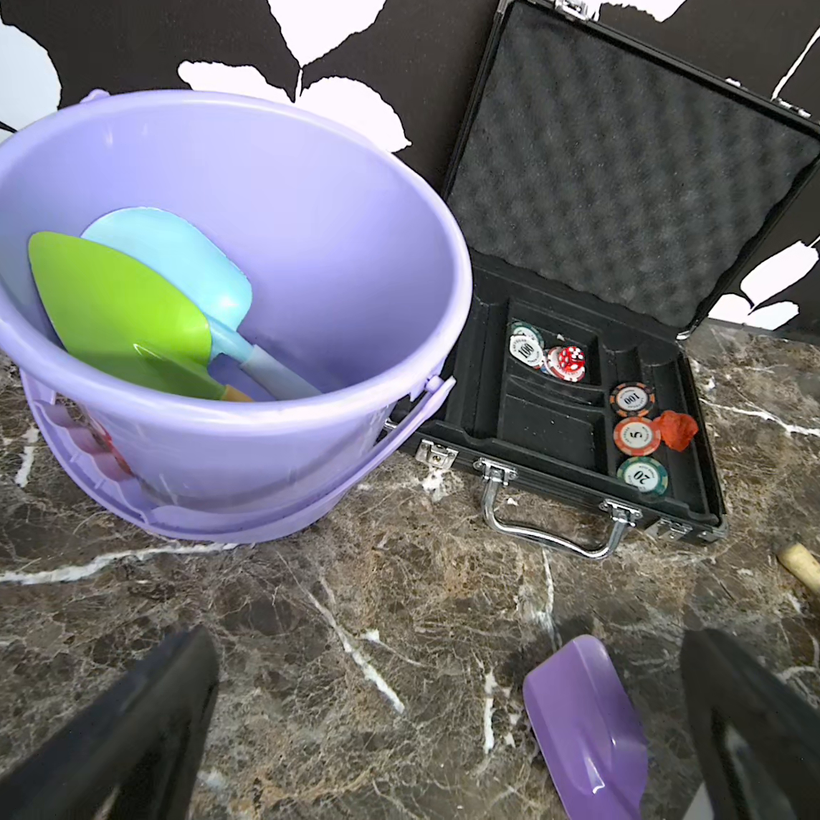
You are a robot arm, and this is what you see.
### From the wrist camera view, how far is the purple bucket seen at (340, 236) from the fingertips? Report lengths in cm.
Something like 27.0cm.

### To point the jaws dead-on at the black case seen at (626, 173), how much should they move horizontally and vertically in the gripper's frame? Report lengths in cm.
It's 16.5cm to the right and 4.5cm up in the gripper's frame.

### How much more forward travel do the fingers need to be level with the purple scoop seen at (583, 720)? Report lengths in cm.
The purple scoop seen at (583, 720) is 10.6cm ahead.

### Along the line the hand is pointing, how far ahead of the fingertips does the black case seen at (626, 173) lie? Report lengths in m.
0.406m in the pointing direction.

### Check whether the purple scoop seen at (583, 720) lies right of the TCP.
Yes.

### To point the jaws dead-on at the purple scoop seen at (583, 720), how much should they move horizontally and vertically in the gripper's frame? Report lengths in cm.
Go 8.2cm to the right and 21.0cm down.

